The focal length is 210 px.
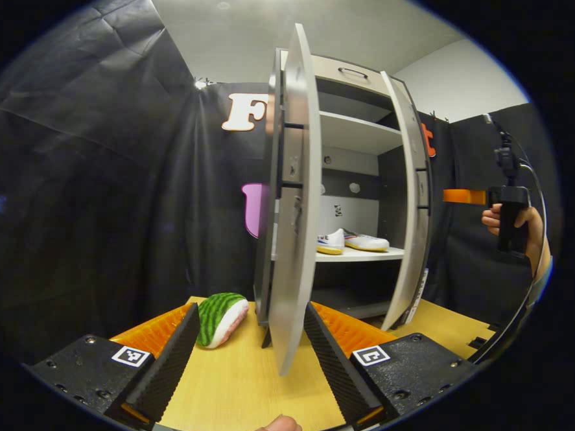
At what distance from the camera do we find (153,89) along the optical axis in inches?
20.10

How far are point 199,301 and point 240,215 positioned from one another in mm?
527

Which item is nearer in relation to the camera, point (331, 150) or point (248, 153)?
point (331, 150)

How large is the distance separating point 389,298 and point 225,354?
556mm

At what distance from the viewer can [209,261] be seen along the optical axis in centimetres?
102.7

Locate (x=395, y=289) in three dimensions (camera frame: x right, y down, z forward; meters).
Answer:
(0.402, 0.297, 0.635)

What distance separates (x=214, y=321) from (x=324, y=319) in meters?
0.481

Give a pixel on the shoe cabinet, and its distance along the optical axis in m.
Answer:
[349, 83], 0.570 m

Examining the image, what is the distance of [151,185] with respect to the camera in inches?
26.66

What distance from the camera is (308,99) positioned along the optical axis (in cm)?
24.0

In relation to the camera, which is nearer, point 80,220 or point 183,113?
point 80,220

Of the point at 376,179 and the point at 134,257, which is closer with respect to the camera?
the point at 134,257

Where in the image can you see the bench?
(239, 380)

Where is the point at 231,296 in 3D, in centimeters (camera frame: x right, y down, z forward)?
(-17.5, 30.3, 61.2)

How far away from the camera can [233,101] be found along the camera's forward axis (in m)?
1.011

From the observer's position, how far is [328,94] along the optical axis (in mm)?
645

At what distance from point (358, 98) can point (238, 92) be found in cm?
75.9

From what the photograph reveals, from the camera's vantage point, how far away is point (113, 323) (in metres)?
0.396

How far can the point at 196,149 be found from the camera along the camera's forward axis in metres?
0.994
